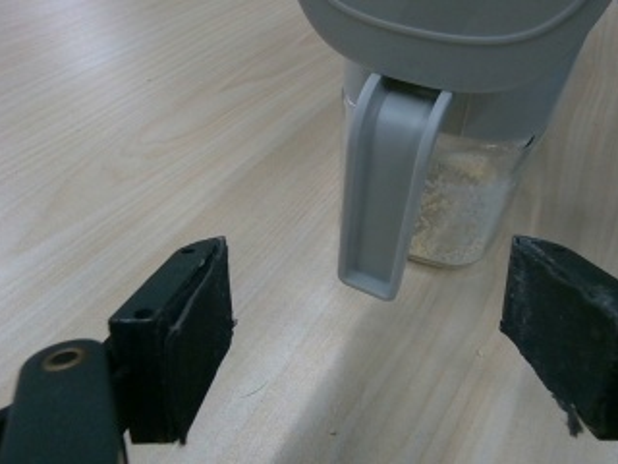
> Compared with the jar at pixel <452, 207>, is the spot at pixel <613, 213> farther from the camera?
Yes.
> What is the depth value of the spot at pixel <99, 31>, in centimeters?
Estimated at 35.2 centimeters.
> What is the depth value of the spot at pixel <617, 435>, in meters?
It's about 0.067 meters away.
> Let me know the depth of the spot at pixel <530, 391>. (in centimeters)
It's about 14.3 centimeters away.
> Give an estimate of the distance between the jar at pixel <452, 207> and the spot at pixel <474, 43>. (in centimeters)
They're about 7.1 centimeters apart.
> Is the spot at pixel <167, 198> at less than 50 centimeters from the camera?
Yes.
